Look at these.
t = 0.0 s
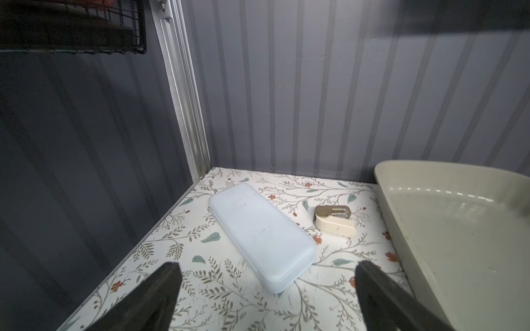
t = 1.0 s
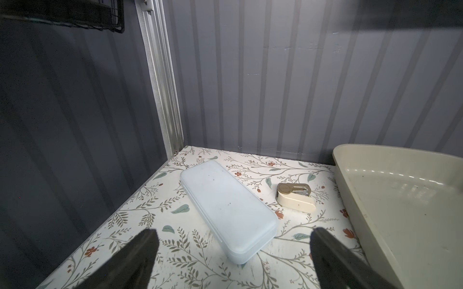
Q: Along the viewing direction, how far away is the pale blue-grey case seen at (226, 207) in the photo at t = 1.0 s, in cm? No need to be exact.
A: It's 26 centimetres away.
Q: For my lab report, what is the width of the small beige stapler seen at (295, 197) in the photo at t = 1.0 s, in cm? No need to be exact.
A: About 6 centimetres, judging by the image.
